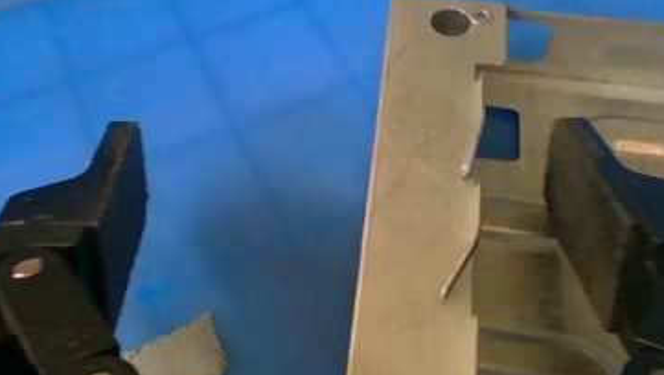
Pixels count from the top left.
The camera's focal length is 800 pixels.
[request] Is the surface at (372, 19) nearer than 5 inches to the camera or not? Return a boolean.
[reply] false
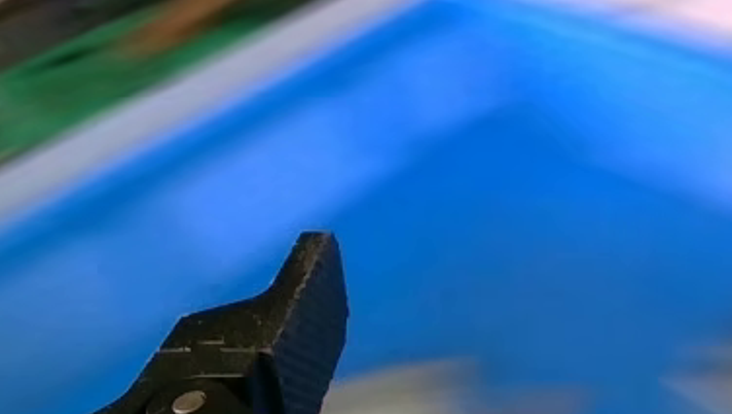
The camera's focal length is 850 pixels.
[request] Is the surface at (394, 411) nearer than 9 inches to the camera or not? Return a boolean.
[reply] false
